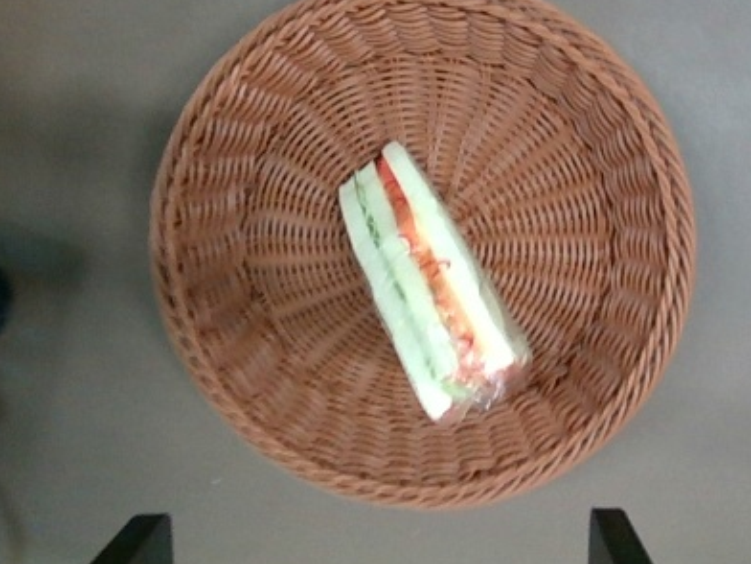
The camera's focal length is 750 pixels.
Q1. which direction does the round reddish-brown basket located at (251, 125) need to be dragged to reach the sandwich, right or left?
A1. right

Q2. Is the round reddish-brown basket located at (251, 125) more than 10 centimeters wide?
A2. yes

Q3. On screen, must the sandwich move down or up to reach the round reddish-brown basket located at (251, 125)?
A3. up

